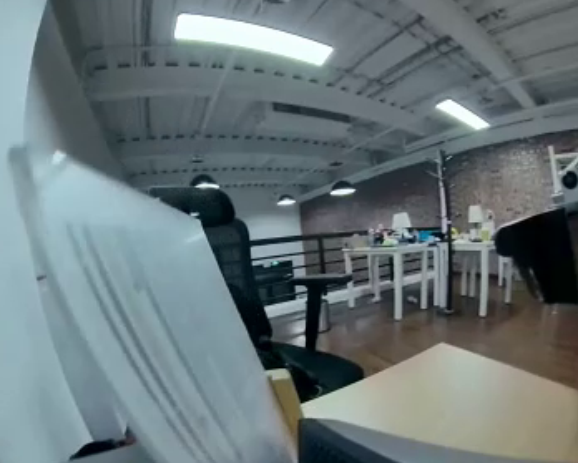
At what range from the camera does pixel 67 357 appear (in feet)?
2.486

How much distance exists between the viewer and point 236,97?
2754 millimetres

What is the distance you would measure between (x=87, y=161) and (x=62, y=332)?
6.700ft

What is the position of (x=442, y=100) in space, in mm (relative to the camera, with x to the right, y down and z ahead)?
(1606, -1446, 2447)

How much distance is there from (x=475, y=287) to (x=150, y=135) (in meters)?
5.253

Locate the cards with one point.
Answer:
(166,360)

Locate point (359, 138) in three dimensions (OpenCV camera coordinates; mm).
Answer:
(1211, -1628, 4361)

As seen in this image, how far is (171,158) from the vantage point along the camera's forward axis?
4.127m

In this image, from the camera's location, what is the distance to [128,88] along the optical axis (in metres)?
2.178

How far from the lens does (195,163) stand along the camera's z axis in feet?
15.865

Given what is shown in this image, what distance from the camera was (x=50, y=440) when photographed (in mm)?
379

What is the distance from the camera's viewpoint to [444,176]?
87.42 inches

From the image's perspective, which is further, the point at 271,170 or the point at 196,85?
the point at 271,170

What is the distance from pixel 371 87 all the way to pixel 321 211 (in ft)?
10.367

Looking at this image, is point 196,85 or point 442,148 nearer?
point 196,85

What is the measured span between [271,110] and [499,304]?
3525 mm

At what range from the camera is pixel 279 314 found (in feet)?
10.145

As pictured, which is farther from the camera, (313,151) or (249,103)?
(313,151)
